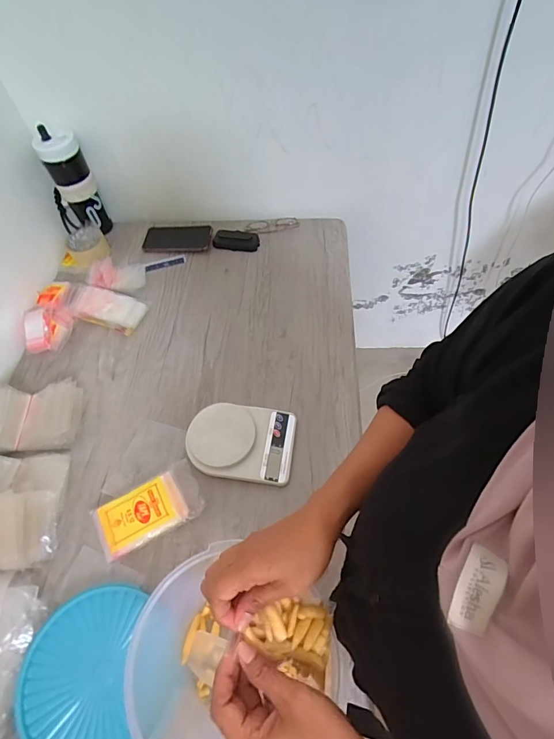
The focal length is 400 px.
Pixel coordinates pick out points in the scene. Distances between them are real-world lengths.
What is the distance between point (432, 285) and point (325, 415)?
0.742 m

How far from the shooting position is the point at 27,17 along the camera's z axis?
64.7 cm

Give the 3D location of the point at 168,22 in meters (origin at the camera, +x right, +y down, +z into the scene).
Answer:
(-0.151, -0.481, 0.557)

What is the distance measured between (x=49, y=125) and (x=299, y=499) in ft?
2.912

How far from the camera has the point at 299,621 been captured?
0.367 metres

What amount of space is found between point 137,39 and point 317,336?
0.565m

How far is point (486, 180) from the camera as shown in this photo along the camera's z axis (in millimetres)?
1010

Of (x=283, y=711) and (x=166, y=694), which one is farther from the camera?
(x=166, y=694)

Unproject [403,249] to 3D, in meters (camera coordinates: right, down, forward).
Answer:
(0.376, -0.355, 1.189)

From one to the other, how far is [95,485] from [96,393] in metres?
0.183

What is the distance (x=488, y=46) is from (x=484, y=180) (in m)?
0.271

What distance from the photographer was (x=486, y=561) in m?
0.216

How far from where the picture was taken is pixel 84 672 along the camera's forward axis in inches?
21.55

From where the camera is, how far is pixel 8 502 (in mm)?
607

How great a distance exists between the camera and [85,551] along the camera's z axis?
0.634 m

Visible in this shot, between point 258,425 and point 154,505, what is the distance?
0.694 feet

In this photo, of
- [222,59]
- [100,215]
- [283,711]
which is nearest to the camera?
[283,711]

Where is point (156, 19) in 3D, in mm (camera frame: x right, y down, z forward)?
(-169, -489, 562)

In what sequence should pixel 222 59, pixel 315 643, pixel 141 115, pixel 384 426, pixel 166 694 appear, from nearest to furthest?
pixel 315 643 → pixel 384 426 → pixel 166 694 → pixel 222 59 → pixel 141 115

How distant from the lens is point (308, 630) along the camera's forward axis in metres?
0.367

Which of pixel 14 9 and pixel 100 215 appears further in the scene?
pixel 100 215

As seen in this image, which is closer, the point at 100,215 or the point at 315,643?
the point at 315,643

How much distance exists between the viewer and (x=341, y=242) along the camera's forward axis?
0.957 metres
